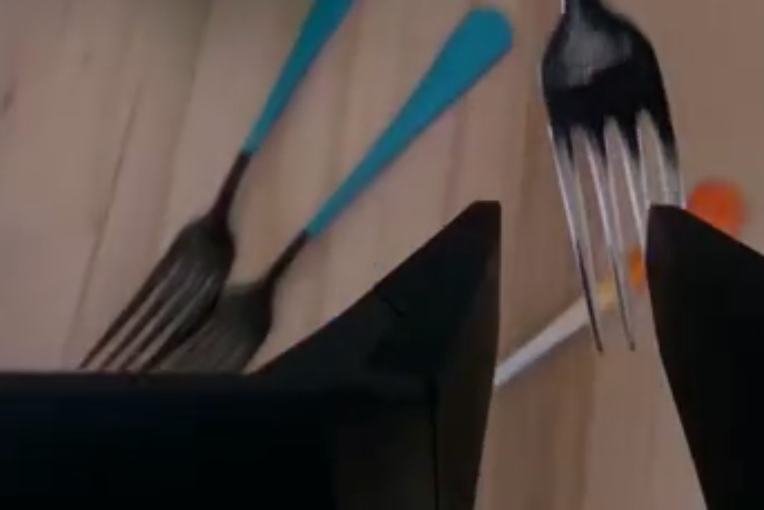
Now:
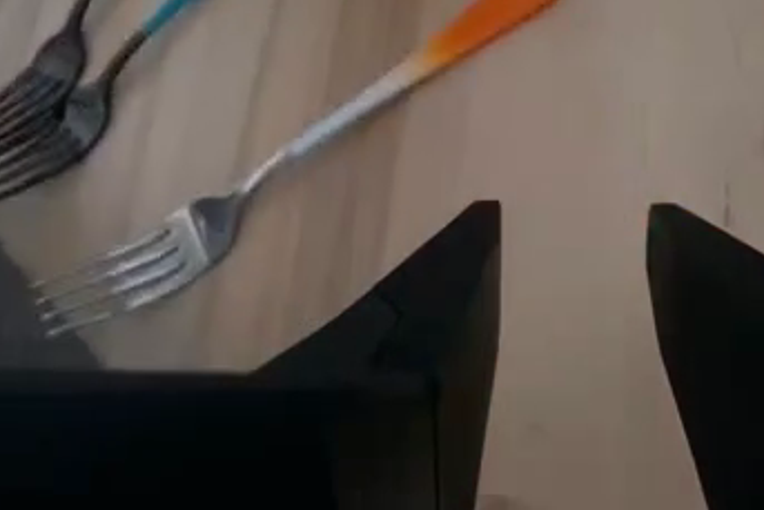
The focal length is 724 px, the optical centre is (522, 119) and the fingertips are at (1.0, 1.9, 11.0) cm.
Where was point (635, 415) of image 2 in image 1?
out of view
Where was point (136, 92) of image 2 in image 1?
[299, 295]
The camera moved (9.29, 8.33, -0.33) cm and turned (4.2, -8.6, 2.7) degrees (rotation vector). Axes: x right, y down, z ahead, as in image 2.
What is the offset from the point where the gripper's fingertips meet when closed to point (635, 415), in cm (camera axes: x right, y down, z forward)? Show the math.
Same point in image 1: out of view, so can't triangulate
Depth by eye ~ 17.5 cm
Right of the camera = (x - centre x) * depth / focal length = (635 - 522) * 17.5 / 724 = 2.7 cm
Down from the camera = (y - centre y) * depth / focal length = (415 - 119) * 17.5 / 724 = 7.2 cm
From the fingertips = (right, down, depth) - fingertips = (2.7, 7.2, 17.5) - (1.0, 1.9, 11.0) = (1.7, 5.3, 6.5) cm
If I closed now, would that point be between the fingertips? no
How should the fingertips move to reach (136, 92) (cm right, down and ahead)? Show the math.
Same point in image 1: (299, 295)
Lens distortion: small
Corrected for the turn = (299, 295) rotated by (-4.2, 8.6, -2.7) degrees = (420, 353)
Disparity in x = 420 - 136 = 284 px
Pixels from centre = 420 - 522 = -102 px
Depth = (focal length * move right - pixels from centre * move ahead) / disparity = (724 * 9.29 - (-102) * (-0.33)) / 284 = (6725.96 - 33.66) / 284 = 6692.3 / 284 = 23.6 cm
Right of the camera = (x - centre x) * depth / focal length = (136 - 522) * 23.6 / 724 = -12.6 cm
Down from the camera = (y - centre y) * depth / focal length = (92 - 119) * 23.6 / 724 = -0.9 cm
From the fingertips = (right, down, depth) - fingertips = (-12.6, -0.9, 23.6) - (1.0, 1.9, 11.0) = (-13.6, -2.8, 12.6) cm
If I closed now, would that point be between the fingertips? no
